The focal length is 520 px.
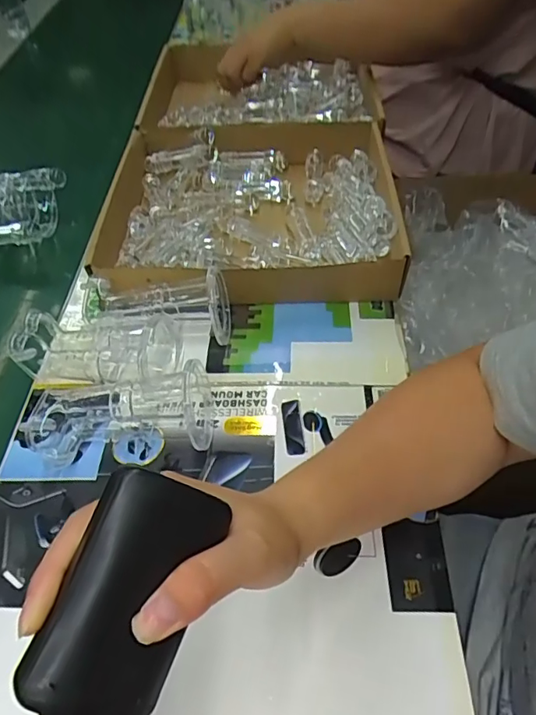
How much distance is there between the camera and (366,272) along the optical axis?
486mm

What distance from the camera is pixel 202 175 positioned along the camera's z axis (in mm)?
664

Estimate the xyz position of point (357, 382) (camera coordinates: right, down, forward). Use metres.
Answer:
(0.079, 0.022, 0.455)

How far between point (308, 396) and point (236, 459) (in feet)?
0.278

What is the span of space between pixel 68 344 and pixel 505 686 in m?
0.447

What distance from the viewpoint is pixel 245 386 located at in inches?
18.07

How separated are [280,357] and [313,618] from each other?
22.1cm

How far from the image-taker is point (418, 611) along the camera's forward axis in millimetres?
334

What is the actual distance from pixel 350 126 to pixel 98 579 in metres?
0.627

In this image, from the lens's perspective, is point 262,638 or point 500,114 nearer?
point 262,638

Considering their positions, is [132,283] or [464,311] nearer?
[132,283]

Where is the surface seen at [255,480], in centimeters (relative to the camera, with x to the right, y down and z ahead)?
(-0.9, 9.5, 40.2)

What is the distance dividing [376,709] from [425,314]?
53.4cm

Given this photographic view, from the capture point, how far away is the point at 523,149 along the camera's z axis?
3.028 feet

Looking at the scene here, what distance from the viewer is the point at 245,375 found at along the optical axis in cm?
46.5

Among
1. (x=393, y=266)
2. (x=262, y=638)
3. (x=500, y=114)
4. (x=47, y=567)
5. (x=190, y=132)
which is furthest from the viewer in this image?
(x=500, y=114)

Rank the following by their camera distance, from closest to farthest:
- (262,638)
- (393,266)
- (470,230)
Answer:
(262,638) → (393,266) → (470,230)

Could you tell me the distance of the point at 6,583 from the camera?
0.355 metres

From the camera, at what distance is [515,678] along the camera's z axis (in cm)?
35.8

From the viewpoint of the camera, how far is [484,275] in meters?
0.694

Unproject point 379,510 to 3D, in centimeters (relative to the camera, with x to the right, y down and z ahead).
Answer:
(6.8, 9.4, 31.8)

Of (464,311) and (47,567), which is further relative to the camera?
(464,311)

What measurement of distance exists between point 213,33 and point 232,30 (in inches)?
1.59
